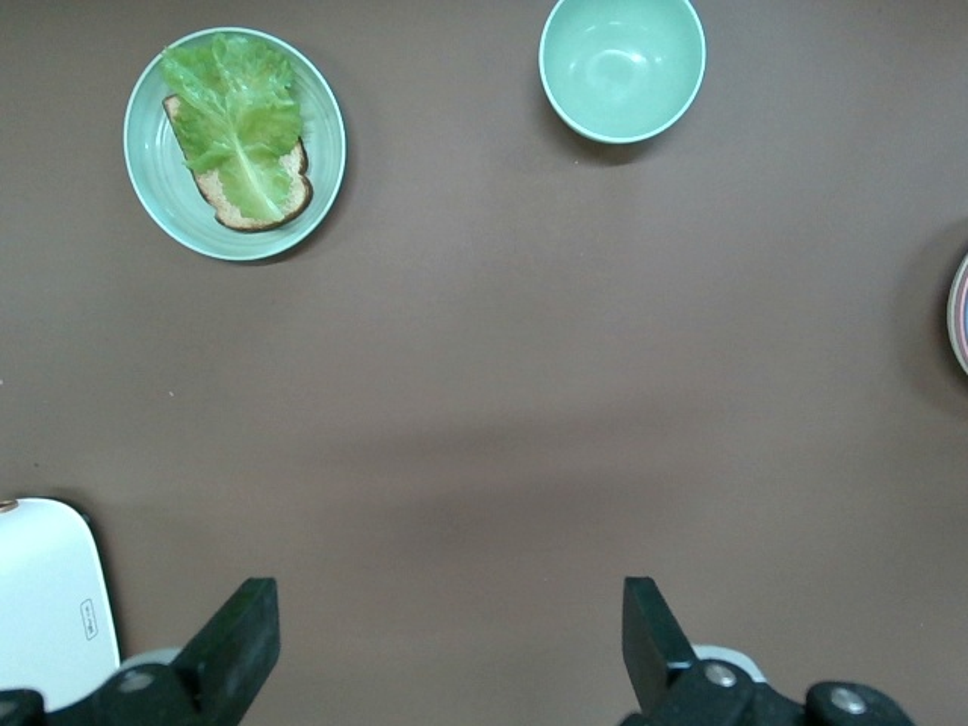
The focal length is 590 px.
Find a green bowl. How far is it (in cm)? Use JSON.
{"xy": [622, 67], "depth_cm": 51.3}
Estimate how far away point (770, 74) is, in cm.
52.0
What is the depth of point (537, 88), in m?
0.53
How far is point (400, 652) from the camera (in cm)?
60.0
